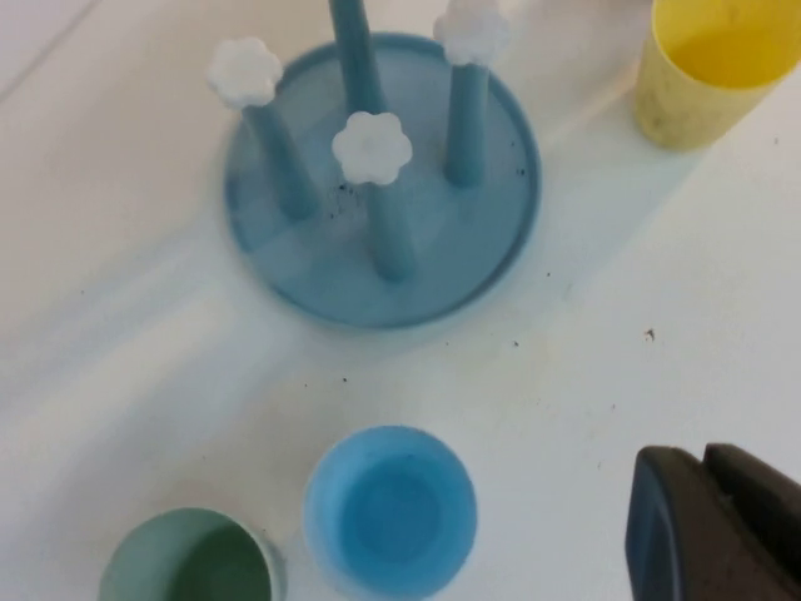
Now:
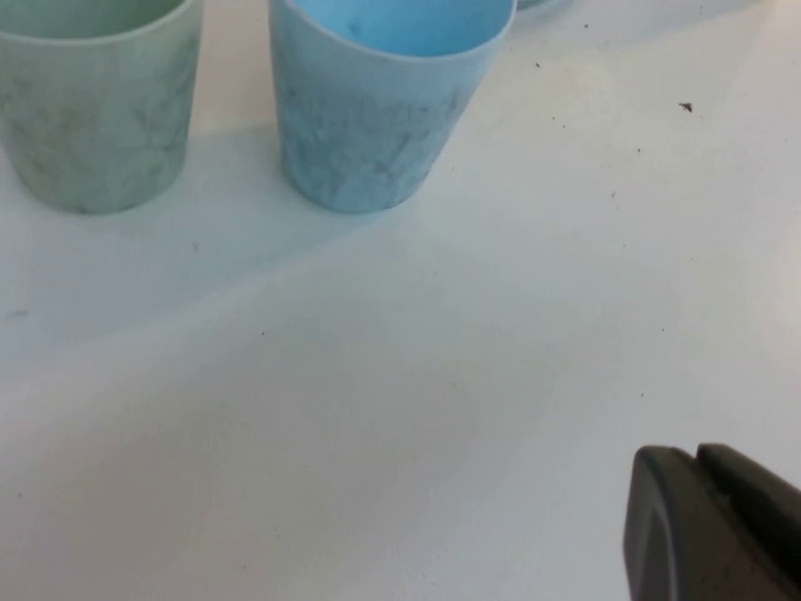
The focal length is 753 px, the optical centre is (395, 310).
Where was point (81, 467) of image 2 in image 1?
out of view
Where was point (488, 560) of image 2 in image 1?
out of view
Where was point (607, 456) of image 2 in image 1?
out of view
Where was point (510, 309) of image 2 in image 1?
out of view
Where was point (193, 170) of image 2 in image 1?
[293, 568]
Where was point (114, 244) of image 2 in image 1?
out of view
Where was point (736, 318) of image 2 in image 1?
hidden
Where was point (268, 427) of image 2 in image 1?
out of view
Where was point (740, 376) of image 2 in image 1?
out of view
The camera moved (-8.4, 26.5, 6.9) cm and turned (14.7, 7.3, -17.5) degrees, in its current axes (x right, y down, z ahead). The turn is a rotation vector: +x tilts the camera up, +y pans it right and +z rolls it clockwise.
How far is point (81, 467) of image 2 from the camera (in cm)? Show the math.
Same point in image 1: out of view, so can't triangulate
Depth by eye ≈ 23.1 cm
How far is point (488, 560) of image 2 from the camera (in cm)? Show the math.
Same point in image 1: out of view, so can't triangulate
Depth by eye ≈ 23.1 cm
